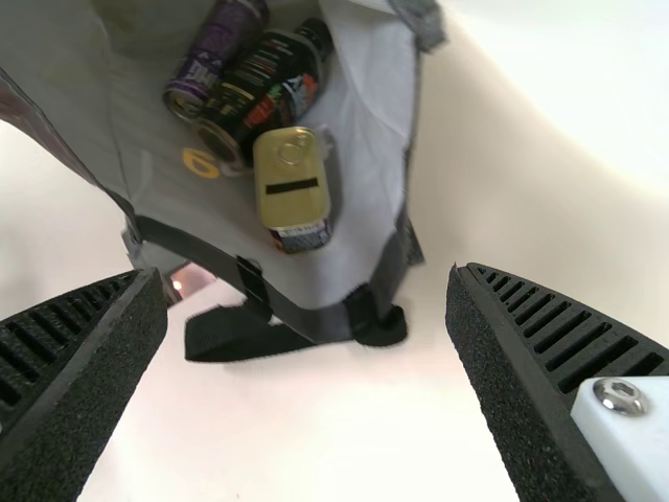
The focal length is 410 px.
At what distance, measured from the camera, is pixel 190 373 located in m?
0.32

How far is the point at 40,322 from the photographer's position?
0.282 feet

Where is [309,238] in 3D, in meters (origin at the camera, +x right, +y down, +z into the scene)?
(-0.021, -0.009, 0.337)

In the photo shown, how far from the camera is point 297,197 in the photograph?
0.33m

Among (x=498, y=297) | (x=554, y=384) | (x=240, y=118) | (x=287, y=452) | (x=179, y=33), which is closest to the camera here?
(x=554, y=384)

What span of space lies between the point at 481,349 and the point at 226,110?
12.65 inches

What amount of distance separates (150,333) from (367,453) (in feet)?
0.77

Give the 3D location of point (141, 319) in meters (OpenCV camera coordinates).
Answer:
(-0.048, 0.017, 0.101)

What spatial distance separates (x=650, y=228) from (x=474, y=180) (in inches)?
5.95

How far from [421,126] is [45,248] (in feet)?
1.24

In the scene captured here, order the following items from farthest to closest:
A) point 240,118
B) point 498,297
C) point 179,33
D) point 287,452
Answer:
point 179,33
point 240,118
point 287,452
point 498,297

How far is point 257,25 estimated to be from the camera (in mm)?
416

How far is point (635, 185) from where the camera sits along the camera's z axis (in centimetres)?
36.2

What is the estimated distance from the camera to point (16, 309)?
1.169ft

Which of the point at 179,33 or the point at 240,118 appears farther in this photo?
the point at 179,33

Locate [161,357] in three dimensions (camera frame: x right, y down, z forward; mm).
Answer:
(-141, 86, 331)

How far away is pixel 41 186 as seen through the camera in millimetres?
408

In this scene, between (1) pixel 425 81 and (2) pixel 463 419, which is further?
(1) pixel 425 81

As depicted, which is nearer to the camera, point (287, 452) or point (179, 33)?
point (287, 452)

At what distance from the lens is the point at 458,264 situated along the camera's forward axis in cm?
34.5

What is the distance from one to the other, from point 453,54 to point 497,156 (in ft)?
0.45

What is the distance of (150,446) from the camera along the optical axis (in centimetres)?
30.5

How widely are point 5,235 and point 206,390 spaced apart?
0.844 feet
